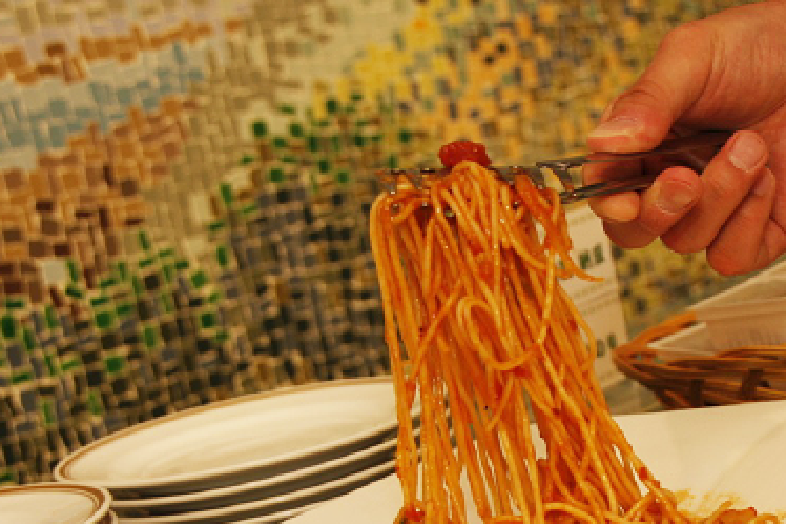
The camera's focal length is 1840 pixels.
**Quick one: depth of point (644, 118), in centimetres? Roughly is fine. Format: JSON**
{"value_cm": 74}

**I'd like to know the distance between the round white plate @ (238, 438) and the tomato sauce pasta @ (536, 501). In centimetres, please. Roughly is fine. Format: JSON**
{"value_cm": 18}

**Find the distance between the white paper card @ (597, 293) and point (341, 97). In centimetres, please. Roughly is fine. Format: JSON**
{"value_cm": 18}

